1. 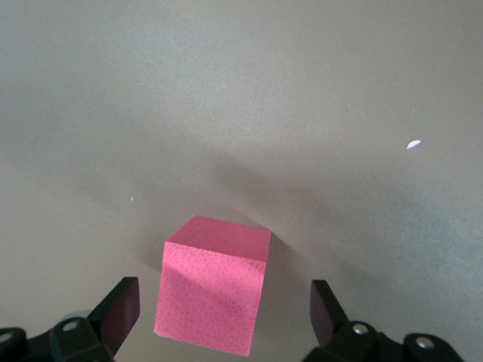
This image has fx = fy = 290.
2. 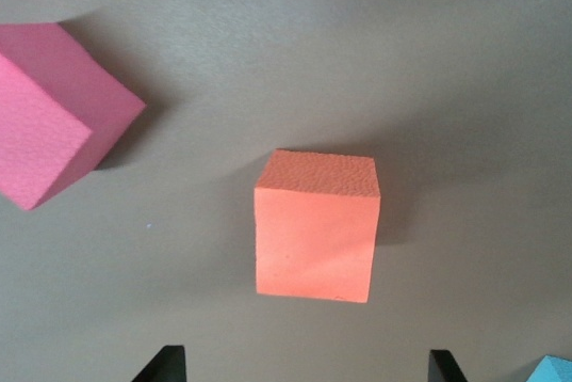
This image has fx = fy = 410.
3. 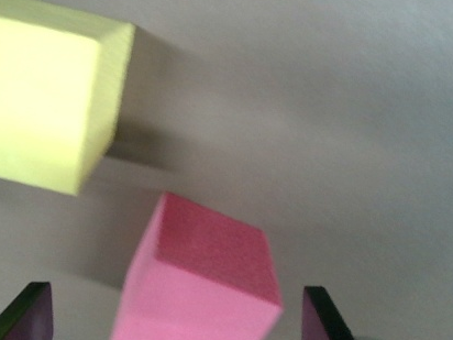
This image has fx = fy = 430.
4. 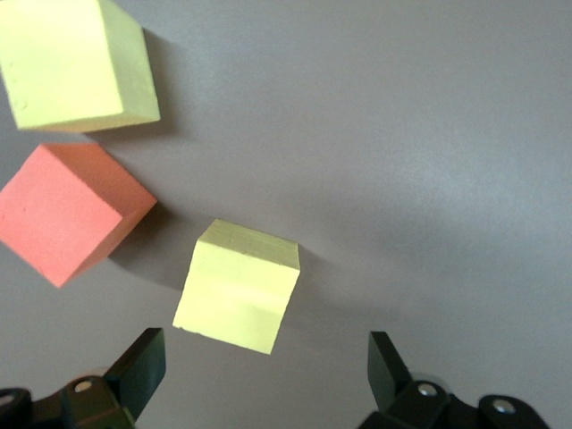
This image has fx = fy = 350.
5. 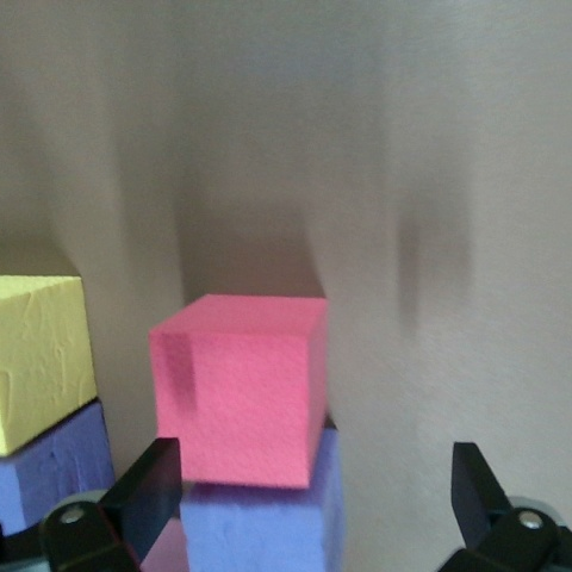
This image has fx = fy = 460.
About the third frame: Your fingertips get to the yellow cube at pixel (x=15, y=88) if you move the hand 5.5 centimetres left, 8.4 centimetres up and 1.0 centimetres back.
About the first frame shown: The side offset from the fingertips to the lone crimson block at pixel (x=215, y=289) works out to 0.6 centimetres left.
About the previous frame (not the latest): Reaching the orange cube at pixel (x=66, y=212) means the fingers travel 11.7 centimetres left, 6.3 centimetres up and 3.9 centimetres forward.
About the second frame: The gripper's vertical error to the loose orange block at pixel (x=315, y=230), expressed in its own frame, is 5.1 centimetres up.
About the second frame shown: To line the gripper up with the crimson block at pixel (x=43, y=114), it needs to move 12.0 centimetres left.
